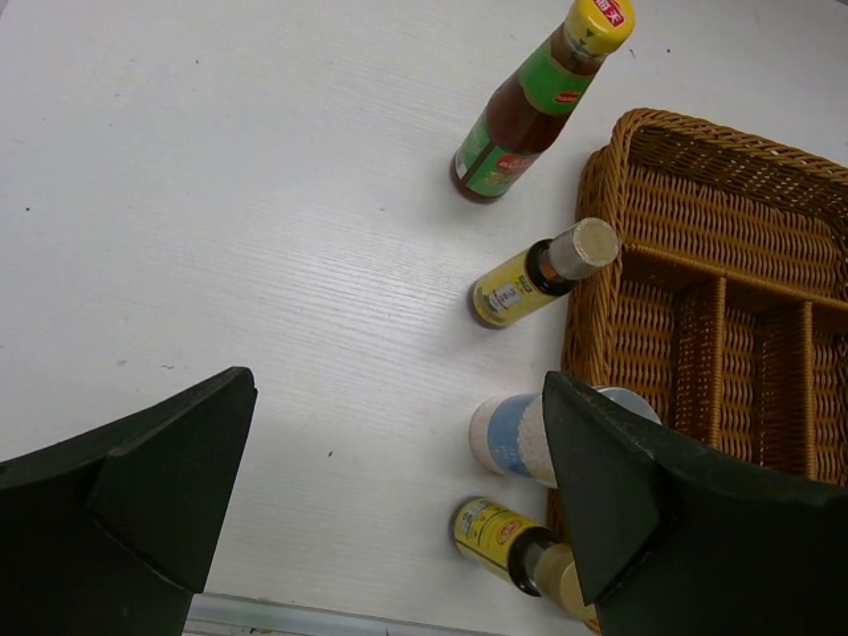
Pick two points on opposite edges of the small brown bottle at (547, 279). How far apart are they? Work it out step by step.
Physical size: about 3.5 cm
Edges: (529, 248), (558, 297)
Apparent size = sqrt((558 - 529)^2 + (297 - 248)^2) = 57 px
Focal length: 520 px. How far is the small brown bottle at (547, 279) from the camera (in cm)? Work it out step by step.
Depth = focal length * physical size / apparent size = 520 * 3.5 / 57 = 31.9 cm
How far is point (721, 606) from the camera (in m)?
0.065
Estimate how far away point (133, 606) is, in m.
0.089
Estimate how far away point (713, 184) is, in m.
0.480
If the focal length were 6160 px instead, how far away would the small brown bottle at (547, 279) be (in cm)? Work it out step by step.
Depth = focal length * physical size / apparent size = 6160 * 3.5 / 57 = 378.2 cm
